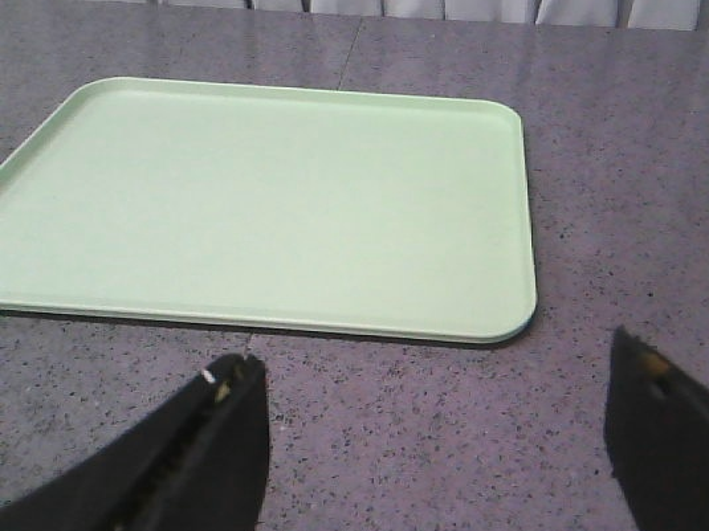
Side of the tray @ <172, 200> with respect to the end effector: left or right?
left

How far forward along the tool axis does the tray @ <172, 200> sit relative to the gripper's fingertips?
33.3 cm

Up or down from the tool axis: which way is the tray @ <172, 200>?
down

